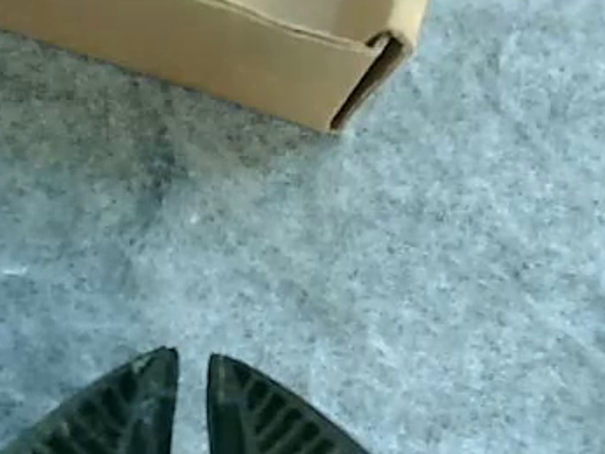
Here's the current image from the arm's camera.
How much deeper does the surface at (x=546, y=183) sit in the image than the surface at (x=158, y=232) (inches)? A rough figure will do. Roughly 1 inch.
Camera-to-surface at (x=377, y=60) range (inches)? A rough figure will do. Roughly 6 inches.
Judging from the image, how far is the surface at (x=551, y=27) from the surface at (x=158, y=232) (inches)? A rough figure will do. Roughly 4 inches.
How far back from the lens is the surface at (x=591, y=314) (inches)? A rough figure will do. Roughly 7 inches.
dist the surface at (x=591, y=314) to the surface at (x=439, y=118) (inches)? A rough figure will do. Roughly 2 inches.
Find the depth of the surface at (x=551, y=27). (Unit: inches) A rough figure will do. Roughly 8 inches.
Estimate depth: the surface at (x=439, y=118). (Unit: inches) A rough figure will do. Roughly 7 inches.
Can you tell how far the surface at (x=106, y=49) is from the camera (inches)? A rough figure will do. Roughly 6 inches.
